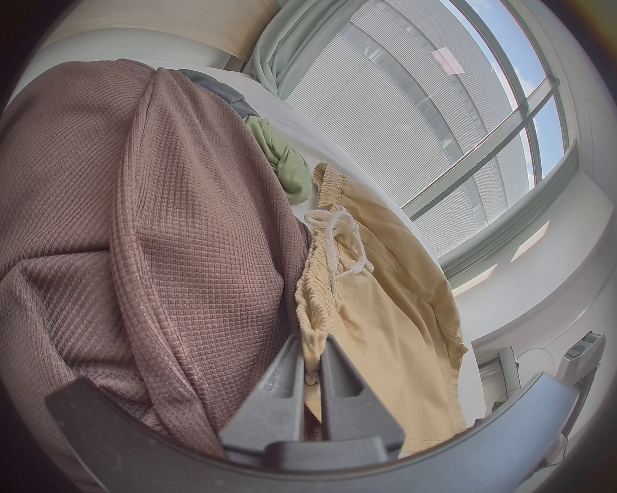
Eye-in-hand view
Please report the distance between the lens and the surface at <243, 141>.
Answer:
12.9 cm.
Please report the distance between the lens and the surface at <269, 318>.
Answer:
9.1 cm.
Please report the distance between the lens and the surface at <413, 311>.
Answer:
20.3 cm.
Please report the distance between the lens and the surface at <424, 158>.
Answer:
102.9 cm.
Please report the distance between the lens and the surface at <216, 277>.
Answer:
6.9 cm.
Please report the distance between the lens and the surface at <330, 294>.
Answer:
11.3 cm.
